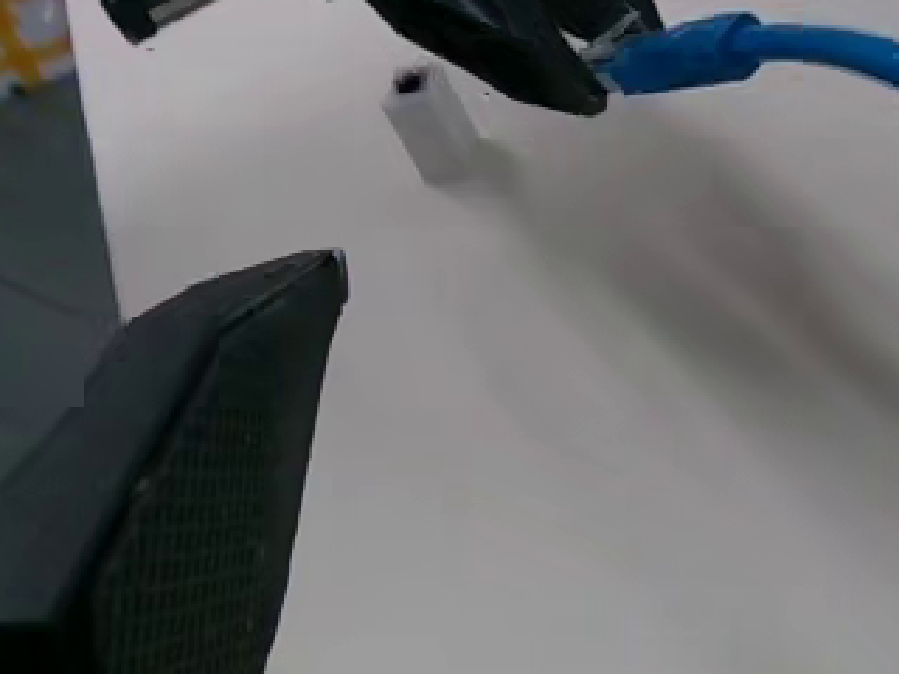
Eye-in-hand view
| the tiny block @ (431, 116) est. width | 0.9 in. |
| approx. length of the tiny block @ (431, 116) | 1.6 in. |
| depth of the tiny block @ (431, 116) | 13.3 in. |
